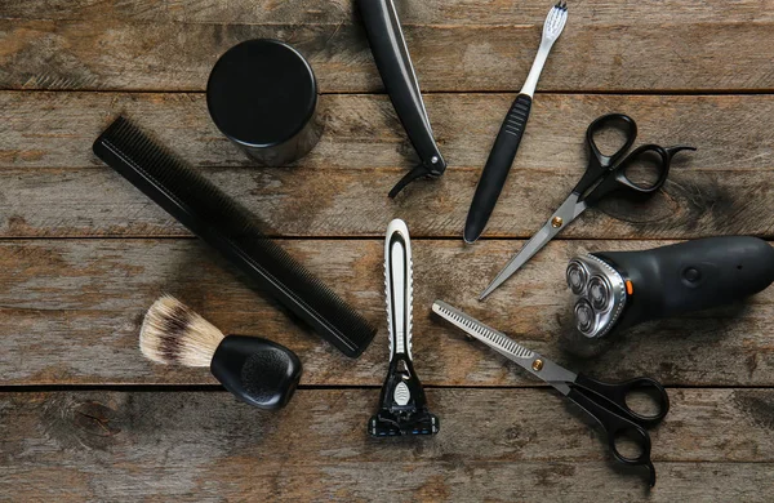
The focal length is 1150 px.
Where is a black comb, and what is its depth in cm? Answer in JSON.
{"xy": [232, 234], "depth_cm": 75.7}
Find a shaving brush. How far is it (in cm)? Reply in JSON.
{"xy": [221, 354], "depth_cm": 72.3}
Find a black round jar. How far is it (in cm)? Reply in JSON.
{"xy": [265, 101], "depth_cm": 71.2}
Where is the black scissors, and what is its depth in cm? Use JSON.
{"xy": [579, 388], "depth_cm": 75.3}
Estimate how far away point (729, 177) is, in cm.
78.0
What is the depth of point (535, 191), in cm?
77.9
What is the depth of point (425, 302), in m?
0.77
